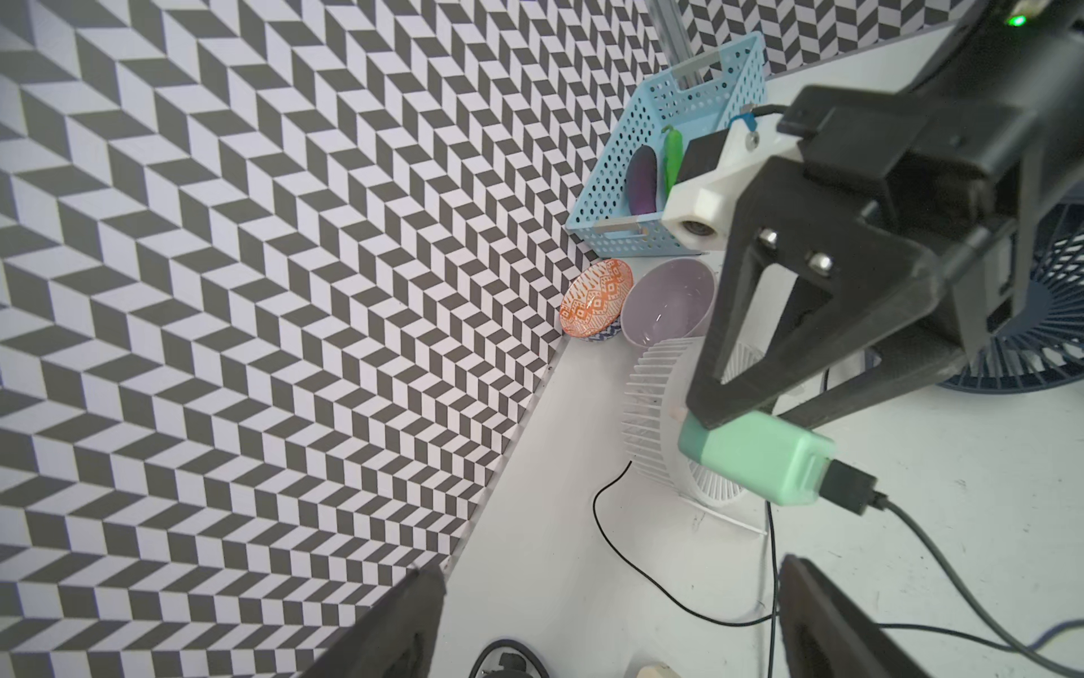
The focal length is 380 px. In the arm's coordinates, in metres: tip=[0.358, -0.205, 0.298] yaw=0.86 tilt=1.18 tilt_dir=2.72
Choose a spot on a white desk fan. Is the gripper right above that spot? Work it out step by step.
White desk fan: pixel (660, 412)
Going straight down, the gripper lands at: (784, 620)
Offset right in the image ≈ -0.026 m
Offset up in the image ≈ 0.119 m
Image right, in the arm's axes = (cos(yaw), sin(yaw)) = (cos(0.86), sin(0.86)) = (0.652, 0.758)
Image up, in the arm's axes = (-sin(yaw), cos(yaw)) = (-0.758, 0.652)
Move = offset right * image right + offset up * image up = -0.026 * (0.652, 0.758) + 0.119 * (-0.758, 0.652) = (-0.107, 0.058) m
New position = tip + move = (0.358, -0.205) + (-0.107, 0.058) = (0.251, -0.147) m
Length of the move = sqrt((-0.107)^2 + 0.058^2) = 0.122 m
Lined up (within 0.02 m)? 0.122 >= 0.02, so no
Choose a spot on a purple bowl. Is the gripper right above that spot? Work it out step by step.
Purple bowl: pixel (669, 304)
Going straight down, the gripper lands at: (784, 620)
Offset right in the image ≈ -0.029 m
Offset up in the image ≈ 0.298 m
Image right, in the arm's axes = (cos(yaw), sin(yaw)) = (cos(0.86), sin(0.86)) = (0.652, 0.758)
Image up, in the arm's axes = (-sin(yaw), cos(yaw)) = (-0.758, 0.652)
Move = offset right * image right + offset up * image up = -0.029 * (0.652, 0.758) + 0.298 * (-0.758, 0.652) = (-0.245, 0.172) m
New position = tip + move = (0.358, -0.205) + (-0.245, 0.172) = (0.113, -0.033) m
Length of the move = sqrt((-0.245)^2 + 0.172^2) = 0.299 m
Lined up (within 0.02 m)? 0.299 >= 0.02, so no
